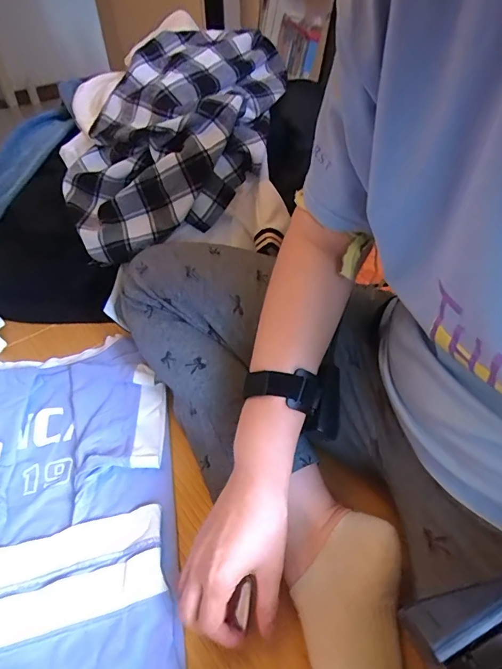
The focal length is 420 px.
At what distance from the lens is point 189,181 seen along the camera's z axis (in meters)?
0.591

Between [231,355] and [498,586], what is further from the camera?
[231,355]

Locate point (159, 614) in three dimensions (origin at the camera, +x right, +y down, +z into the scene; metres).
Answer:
(-0.082, 0.252, 0.381)

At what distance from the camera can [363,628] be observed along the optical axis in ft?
1.109

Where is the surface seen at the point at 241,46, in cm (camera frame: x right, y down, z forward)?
(-1.5, -46.0, 67.7)

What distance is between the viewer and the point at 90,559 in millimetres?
419

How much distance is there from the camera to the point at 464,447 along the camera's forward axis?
12.50 inches

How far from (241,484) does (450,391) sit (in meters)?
0.186

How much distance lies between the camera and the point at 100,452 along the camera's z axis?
49.4 cm

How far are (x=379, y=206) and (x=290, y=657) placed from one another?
380mm

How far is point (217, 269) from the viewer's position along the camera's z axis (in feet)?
1.670

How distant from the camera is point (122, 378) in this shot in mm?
574

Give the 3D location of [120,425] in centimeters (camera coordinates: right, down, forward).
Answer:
(-16.2, 11.2, 52.3)

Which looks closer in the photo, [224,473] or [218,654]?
[218,654]

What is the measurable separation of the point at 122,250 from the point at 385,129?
0.445m

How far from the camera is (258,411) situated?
0.367 meters

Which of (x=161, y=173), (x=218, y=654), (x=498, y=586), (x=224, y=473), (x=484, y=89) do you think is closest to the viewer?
(x=484, y=89)

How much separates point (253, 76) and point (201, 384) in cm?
53.4

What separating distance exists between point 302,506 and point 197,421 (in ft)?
0.474

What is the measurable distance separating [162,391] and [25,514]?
204mm

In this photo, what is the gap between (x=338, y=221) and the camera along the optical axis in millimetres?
347

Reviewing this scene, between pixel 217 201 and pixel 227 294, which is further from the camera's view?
pixel 217 201

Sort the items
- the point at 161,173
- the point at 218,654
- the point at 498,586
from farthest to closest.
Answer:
1. the point at 161,173
2. the point at 218,654
3. the point at 498,586
